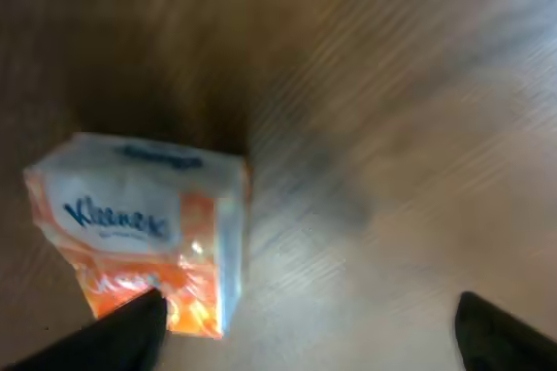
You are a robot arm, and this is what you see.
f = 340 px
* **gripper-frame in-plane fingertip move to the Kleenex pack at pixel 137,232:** left by 1.9 in and up by 0.8 in
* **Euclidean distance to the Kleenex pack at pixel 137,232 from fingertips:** 2.1 in
